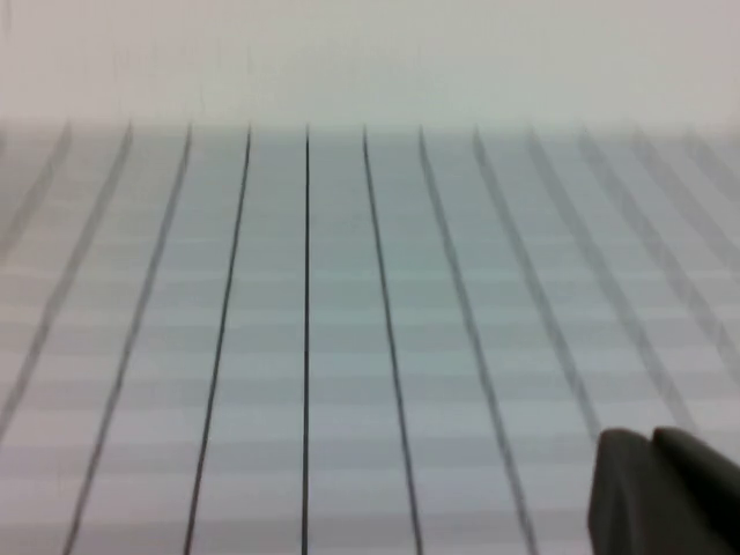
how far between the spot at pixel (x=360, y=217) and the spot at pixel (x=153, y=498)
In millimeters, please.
256
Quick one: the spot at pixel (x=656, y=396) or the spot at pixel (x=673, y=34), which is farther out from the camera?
spot at pixel (x=673, y=34)
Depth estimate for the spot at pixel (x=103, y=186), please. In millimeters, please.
521
